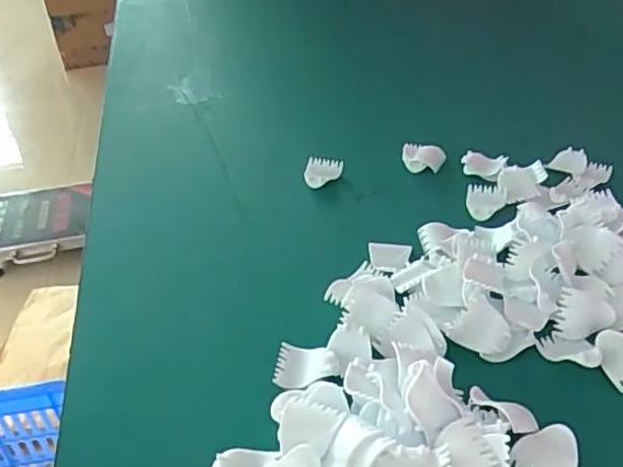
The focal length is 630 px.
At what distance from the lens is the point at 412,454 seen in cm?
36.7

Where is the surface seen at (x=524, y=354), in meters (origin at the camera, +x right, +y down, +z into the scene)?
(0.164, 0.093, 0.477)

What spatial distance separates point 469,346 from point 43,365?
0.916 meters

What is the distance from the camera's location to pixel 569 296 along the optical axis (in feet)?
1.604

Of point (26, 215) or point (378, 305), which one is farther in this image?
point (26, 215)

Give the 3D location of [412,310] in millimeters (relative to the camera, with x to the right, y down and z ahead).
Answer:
(79, 60, 486)

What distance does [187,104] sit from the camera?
0.805 meters

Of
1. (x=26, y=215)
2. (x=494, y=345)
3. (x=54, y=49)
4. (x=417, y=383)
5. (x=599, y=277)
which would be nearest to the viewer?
(x=417, y=383)

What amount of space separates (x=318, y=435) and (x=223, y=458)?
0.063 metres

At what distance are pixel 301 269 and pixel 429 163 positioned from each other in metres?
0.198

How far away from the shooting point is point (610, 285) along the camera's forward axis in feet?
1.700

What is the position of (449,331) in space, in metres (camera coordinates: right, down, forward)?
(0.105, 0.075, 0.475)

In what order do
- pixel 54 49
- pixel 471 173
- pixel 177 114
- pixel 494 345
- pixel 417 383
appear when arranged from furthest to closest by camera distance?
pixel 54 49 > pixel 177 114 > pixel 471 173 > pixel 494 345 > pixel 417 383

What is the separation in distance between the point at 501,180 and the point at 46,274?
1.231 m

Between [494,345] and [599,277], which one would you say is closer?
[494,345]

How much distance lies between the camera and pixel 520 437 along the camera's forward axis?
40.8 centimetres

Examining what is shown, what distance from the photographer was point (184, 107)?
0.807 metres

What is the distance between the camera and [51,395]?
86.7 cm

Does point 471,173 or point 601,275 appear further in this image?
point 471,173

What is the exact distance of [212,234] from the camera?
66.2 centimetres

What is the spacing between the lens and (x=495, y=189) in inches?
25.96

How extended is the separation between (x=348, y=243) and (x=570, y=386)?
0.956ft

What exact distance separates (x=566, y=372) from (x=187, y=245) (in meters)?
0.377
